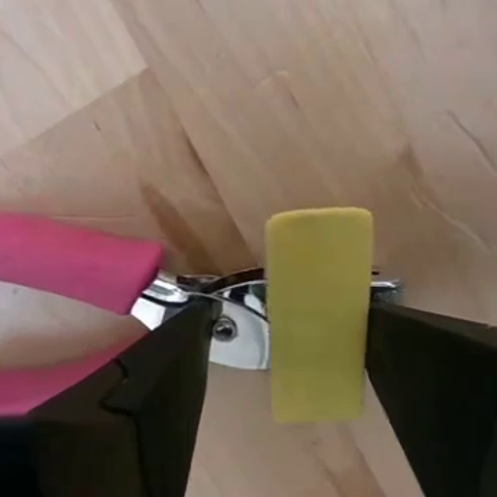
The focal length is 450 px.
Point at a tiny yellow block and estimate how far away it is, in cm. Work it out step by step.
Position in the image: (319, 240)
Edges: (269, 314), (367, 314)
Span in the image = 367 − 269 = 98 px
Physical span ≈ 2.1 cm
Distance from the camera = focal length × physical span ÷ span in the image = 450 × 2.1 ÷ 98 = 9.6 cm
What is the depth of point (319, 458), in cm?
13.0
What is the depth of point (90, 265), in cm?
9.6
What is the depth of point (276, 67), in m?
0.10
